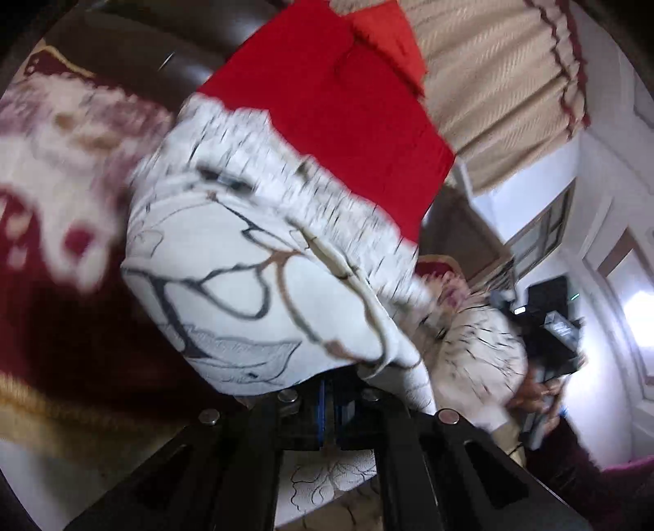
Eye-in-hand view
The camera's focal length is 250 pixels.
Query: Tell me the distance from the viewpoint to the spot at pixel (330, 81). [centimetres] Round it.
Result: 55 cm, roughly.
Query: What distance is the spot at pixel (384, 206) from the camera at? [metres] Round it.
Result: The camera is 0.75 m from the spot at pixel (384, 206).
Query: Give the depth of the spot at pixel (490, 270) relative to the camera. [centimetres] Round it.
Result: Roughly 94 cm from the viewpoint.
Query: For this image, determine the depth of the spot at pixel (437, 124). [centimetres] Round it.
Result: Around 102 cm.
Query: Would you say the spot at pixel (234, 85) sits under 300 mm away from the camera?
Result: no
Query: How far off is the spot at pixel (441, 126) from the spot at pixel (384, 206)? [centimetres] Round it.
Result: approx 75 cm
